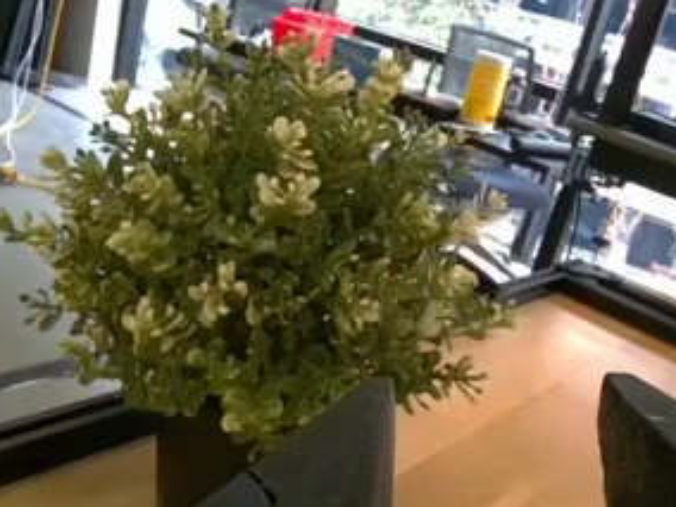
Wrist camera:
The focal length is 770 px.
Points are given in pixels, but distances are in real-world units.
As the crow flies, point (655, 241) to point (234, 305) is 287.4 cm.
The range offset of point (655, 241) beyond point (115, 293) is 257.4 cm.
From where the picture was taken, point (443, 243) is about 29.5 cm away.
